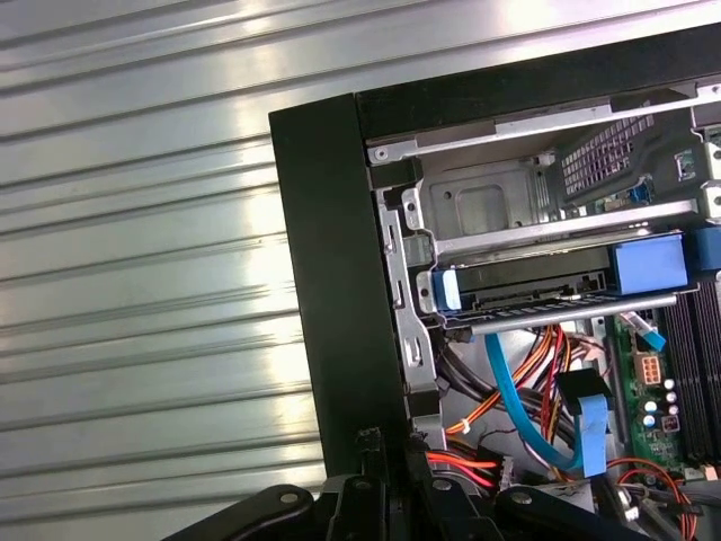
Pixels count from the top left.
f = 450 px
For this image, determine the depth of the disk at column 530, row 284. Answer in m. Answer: 0.190 m
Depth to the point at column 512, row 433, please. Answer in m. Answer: 0.333 m
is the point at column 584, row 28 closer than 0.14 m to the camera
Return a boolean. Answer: False
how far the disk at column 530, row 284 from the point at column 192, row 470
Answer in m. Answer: 0.319 m
